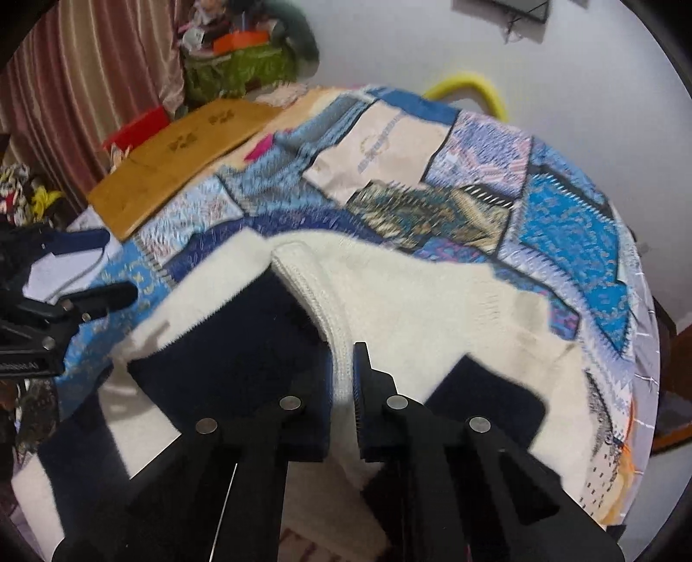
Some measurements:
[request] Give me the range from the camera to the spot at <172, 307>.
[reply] approx. 17.9 cm
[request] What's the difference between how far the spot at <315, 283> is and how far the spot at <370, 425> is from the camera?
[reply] approx. 8.2 cm
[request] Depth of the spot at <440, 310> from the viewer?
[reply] approx. 17.5 cm
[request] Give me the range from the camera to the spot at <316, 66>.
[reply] approx. 115.2 cm
